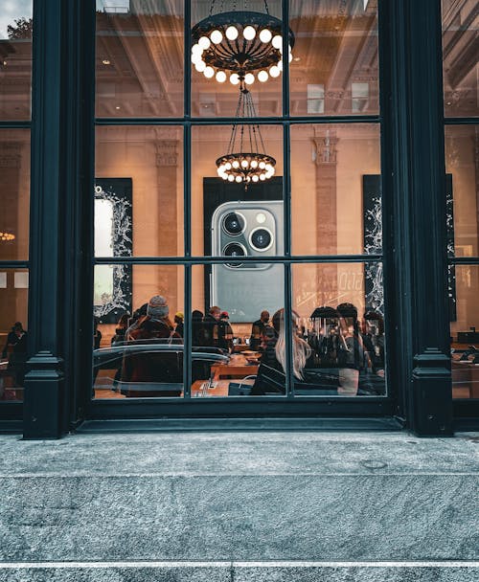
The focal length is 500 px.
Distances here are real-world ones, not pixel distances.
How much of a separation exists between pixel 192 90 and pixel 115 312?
82.9 inches

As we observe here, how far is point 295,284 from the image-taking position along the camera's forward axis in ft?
14.1

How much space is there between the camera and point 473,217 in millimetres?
4141

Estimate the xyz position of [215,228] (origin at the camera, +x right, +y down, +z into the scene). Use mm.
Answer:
(-250, -642, 5074)

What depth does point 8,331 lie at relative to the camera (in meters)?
4.20

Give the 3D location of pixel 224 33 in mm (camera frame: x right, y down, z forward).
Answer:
(-159, -2766, 5312)

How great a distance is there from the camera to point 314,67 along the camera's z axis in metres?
5.97

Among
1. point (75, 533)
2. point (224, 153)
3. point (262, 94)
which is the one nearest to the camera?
point (75, 533)

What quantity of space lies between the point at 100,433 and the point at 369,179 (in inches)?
128

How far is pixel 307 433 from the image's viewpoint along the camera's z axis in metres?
3.72

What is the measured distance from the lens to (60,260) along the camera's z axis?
3.78 meters

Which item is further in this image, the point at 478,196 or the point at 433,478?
the point at 478,196

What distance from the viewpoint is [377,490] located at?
2652 mm

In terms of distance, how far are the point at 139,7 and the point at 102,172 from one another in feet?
6.77

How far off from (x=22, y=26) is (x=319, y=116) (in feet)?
8.84

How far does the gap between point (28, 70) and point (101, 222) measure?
4.56 feet

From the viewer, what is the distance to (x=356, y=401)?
3967 mm

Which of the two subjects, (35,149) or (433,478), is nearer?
(433,478)

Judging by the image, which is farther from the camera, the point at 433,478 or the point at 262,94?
the point at 262,94

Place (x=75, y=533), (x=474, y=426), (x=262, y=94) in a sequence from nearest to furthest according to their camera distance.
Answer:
(x=75, y=533), (x=474, y=426), (x=262, y=94)

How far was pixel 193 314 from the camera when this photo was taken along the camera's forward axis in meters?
4.29

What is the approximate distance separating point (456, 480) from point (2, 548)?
2.41 metres

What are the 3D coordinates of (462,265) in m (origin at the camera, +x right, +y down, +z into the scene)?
(1.81, -0.21, 4.03)
